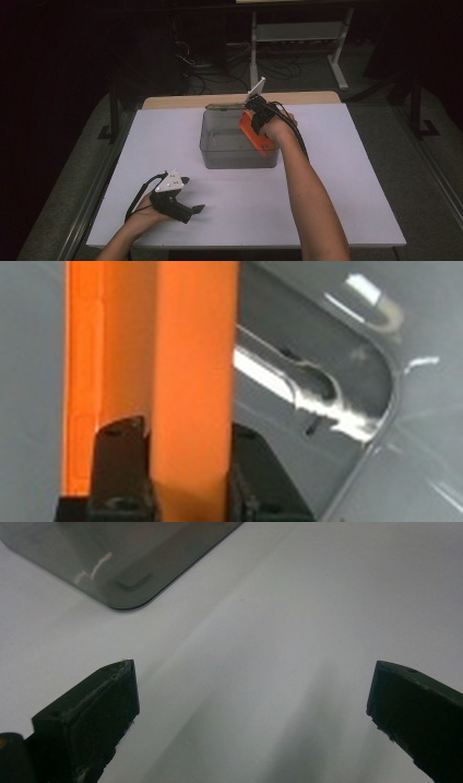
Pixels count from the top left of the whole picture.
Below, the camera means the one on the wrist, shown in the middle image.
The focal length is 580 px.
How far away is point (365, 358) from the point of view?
0.198 metres

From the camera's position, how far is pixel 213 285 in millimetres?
80

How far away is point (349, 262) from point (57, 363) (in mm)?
100

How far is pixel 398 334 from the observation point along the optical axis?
0.201 meters

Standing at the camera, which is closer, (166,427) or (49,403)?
(166,427)

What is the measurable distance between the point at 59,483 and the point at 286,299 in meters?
0.092

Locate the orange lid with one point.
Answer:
(158, 302)

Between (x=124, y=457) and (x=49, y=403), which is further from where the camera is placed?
(x=49, y=403)

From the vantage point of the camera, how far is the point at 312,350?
0.194 meters

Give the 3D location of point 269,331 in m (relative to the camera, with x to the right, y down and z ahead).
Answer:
(0.011, -0.019, 0.191)

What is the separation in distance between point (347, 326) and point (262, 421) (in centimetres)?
4.2

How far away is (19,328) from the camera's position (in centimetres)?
17.2

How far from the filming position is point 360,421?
0.642 feet

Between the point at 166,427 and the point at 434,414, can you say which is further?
the point at 434,414

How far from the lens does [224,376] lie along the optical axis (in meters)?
0.081

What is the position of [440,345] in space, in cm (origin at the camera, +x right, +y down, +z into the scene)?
(6.6, -1.5, 20.4)

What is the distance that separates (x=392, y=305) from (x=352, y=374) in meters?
0.026

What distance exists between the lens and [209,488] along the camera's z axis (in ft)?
0.266
